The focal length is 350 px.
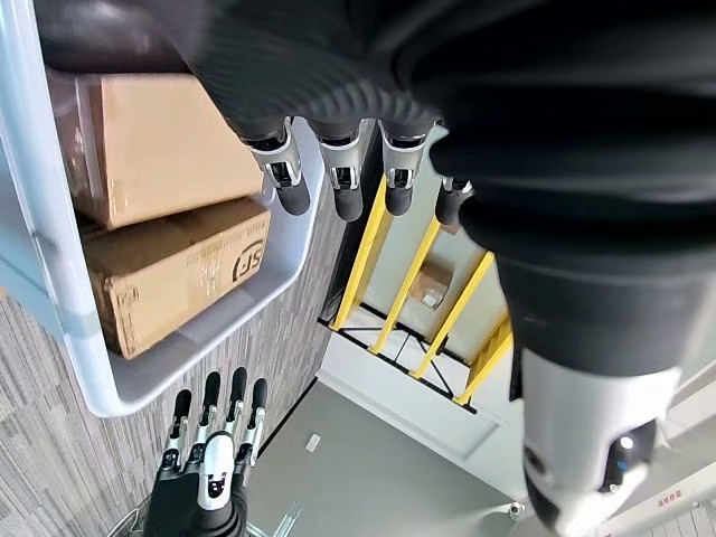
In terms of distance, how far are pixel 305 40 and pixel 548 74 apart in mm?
44

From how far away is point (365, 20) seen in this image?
5.7cm

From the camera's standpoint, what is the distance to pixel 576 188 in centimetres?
5.0

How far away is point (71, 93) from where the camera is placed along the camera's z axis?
0.883 feet

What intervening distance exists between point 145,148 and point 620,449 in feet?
1.28

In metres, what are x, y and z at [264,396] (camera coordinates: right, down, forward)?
(-0.094, 0.101, 0.327)

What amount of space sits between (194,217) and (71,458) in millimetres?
868

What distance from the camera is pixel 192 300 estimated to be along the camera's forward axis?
1.414 ft

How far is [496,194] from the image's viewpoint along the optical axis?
0.06 meters

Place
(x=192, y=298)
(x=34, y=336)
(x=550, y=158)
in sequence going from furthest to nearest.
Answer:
(x=34, y=336) > (x=192, y=298) > (x=550, y=158)

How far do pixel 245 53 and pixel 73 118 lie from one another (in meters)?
0.31

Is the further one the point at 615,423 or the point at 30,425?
the point at 30,425

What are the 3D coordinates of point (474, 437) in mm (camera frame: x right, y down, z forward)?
(736, 1013, 2378)

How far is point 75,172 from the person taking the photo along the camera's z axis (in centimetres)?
31.2

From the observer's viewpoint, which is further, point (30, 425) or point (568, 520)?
point (30, 425)

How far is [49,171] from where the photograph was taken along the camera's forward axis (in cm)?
19.6

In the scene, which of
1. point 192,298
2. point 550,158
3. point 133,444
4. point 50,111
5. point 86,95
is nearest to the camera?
point 550,158

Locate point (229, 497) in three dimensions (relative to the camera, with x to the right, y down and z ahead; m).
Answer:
(-0.104, 0.160, 0.270)

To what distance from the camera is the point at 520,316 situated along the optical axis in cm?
6.7

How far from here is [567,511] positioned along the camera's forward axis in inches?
3.02

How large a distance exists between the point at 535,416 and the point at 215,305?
473 millimetres

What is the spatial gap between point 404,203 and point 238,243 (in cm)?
34.1

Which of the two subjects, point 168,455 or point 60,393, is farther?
point 60,393
